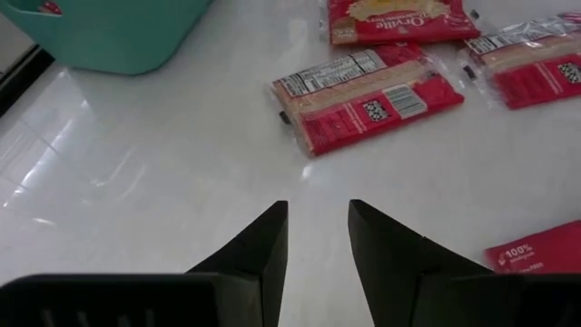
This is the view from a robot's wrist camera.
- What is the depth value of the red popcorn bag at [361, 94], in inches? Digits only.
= 11
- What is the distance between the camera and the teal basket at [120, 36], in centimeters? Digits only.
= 28
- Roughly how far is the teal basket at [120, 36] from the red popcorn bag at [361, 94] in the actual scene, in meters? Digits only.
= 0.24
